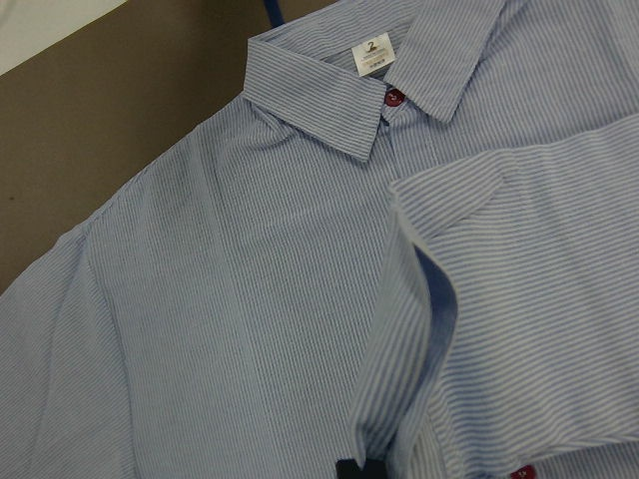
Which sits in front relative to the camera, the spot at (262, 365) or the spot at (86, 130)?
=> spot at (262, 365)
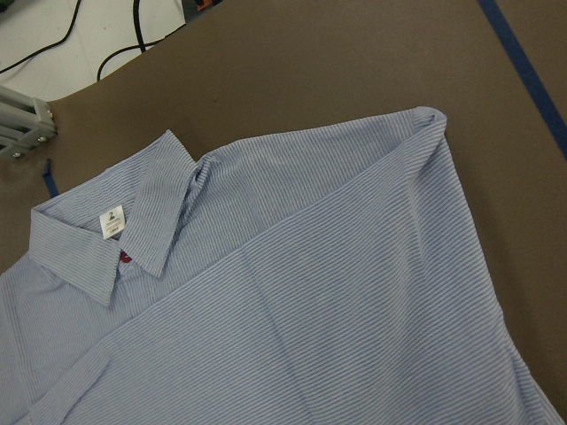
Which sits in front relative to the camera, the spot at (207, 106) or the spot at (446, 245)?
=> spot at (446, 245)
